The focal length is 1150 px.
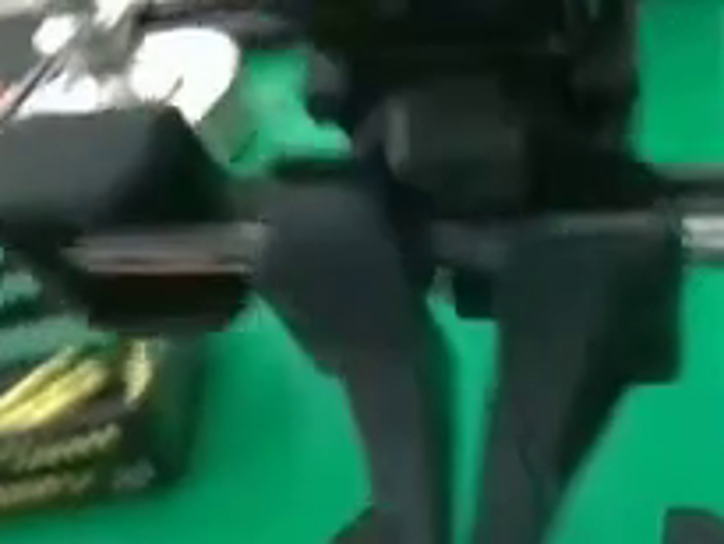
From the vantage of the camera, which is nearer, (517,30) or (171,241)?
(517,30)

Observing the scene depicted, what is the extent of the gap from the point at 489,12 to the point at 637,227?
0.04 m

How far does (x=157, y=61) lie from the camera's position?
604mm

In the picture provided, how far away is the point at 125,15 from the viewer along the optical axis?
23.06 inches

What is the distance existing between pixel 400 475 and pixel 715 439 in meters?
0.20

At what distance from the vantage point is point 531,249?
0.19 metres

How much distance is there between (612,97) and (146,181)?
3.39 inches

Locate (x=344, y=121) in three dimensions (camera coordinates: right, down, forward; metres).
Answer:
(-0.003, -0.027, 0.210)

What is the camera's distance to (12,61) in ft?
10.04

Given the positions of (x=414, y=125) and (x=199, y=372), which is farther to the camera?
(x=199, y=372)

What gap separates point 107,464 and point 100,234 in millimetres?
195

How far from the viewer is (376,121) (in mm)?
209

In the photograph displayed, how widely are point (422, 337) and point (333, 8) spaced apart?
0.06 meters

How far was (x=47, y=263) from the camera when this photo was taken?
23.0 cm

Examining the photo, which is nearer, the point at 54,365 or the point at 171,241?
the point at 171,241

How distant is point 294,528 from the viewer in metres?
0.38

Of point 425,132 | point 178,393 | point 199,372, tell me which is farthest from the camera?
point 199,372

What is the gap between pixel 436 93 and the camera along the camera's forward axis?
0.670 ft

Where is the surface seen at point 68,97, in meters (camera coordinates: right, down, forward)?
(-0.148, -0.088, 0.601)

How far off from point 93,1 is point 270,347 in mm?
217

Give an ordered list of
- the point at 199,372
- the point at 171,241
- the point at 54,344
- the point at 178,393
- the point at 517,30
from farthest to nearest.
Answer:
the point at 54,344, the point at 199,372, the point at 178,393, the point at 171,241, the point at 517,30

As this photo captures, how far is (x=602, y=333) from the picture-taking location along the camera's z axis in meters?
0.19

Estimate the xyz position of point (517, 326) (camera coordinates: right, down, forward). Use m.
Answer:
(0.026, 0.009, 0.190)
